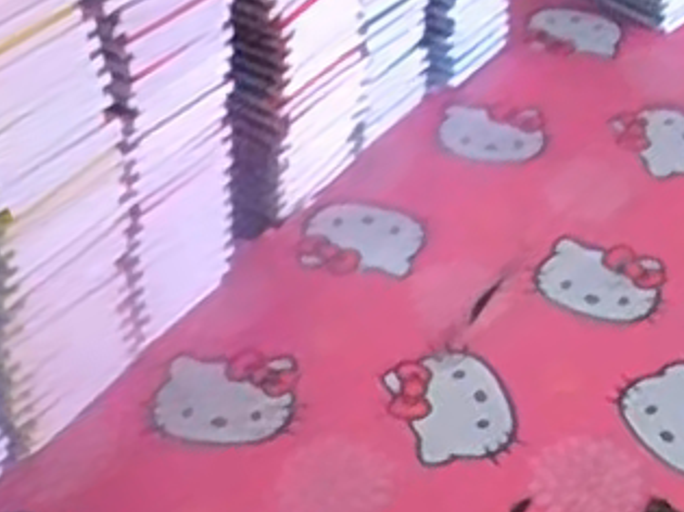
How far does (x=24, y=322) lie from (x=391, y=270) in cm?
27.1

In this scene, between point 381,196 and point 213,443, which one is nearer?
point 213,443

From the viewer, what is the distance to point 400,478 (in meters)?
0.726

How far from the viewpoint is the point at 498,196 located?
36.79 inches

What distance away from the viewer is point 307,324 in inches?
32.04

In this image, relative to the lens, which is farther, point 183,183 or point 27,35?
point 183,183

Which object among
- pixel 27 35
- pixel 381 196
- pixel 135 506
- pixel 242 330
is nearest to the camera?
pixel 27 35

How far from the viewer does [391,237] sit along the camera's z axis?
88.2 cm

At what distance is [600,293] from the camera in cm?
84.8

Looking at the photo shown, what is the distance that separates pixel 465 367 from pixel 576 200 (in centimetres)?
20.1

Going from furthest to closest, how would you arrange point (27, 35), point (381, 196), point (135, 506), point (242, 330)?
point (381, 196) → point (242, 330) → point (135, 506) → point (27, 35)

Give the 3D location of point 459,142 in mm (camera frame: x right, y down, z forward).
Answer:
(88, -86, 967)

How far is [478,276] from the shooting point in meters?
0.857

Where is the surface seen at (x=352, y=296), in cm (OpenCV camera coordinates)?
(0.7, 2.6, 83.7)

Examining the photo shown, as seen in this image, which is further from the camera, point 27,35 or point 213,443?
point 213,443

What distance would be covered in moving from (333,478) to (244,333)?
125mm

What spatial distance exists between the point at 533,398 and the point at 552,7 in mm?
474

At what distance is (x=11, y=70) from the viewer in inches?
23.42

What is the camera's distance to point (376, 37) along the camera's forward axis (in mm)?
894

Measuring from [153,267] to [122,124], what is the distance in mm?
116

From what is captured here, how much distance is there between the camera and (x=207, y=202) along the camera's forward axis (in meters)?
0.798

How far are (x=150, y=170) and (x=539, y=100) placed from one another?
0.392m

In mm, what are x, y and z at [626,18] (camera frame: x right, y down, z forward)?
(246, -206, 1107)
